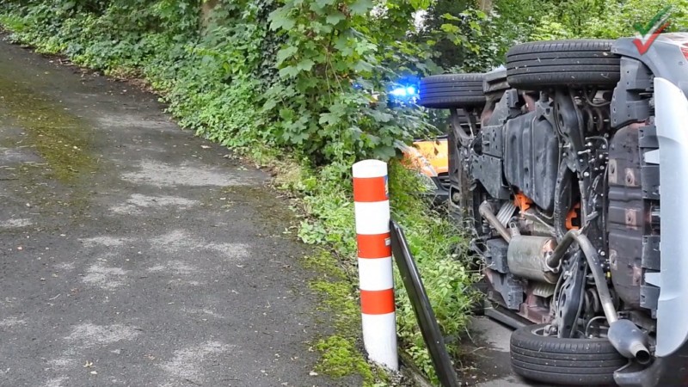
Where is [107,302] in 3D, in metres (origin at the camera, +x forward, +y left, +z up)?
(4.68, 1.46, -0.67)

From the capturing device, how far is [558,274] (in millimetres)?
5133

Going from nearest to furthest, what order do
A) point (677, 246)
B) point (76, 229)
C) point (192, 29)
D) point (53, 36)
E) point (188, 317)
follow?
point (677, 246)
point (188, 317)
point (76, 229)
point (192, 29)
point (53, 36)

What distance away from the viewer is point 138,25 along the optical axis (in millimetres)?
12680

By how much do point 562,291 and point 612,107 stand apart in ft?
4.11

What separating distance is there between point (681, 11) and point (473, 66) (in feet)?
18.1

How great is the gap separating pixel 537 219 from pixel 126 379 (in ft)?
10.1

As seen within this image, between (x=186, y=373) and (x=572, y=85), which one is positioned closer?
(x=186, y=373)

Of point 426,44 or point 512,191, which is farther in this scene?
point 426,44

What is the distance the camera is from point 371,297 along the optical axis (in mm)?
4109

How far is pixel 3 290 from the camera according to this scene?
476cm

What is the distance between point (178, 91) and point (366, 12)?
3831mm

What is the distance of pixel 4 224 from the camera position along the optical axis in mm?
5805

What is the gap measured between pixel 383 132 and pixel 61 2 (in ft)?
30.0

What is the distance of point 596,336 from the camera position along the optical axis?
4.64 m

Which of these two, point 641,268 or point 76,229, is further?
point 76,229

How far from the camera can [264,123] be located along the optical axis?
8.27 meters

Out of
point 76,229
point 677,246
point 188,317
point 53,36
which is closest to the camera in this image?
point 677,246

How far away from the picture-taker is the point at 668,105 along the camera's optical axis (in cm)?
373

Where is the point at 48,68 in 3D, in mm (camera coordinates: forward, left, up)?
(12070, 4694, 1988)

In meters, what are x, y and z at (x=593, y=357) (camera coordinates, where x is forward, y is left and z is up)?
(4.34, -1.43, -0.94)

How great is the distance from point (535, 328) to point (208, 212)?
285 cm

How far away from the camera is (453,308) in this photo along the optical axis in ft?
17.3
